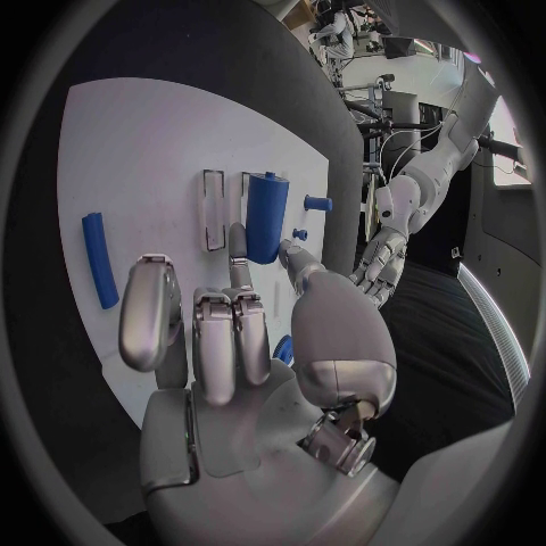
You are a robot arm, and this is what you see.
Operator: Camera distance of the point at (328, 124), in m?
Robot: 0.261
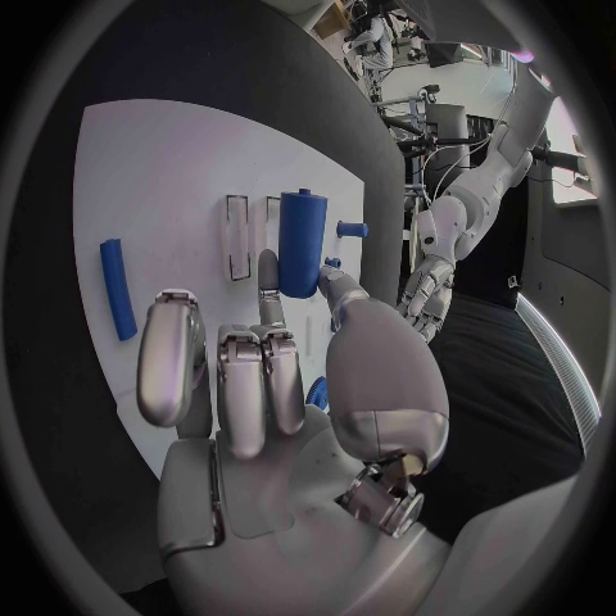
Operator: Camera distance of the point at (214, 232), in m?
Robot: 0.121
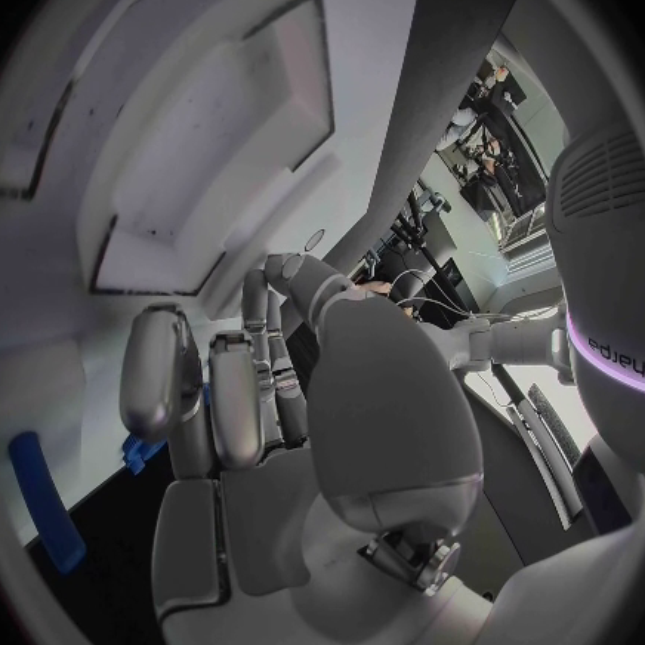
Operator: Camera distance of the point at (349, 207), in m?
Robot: 0.178
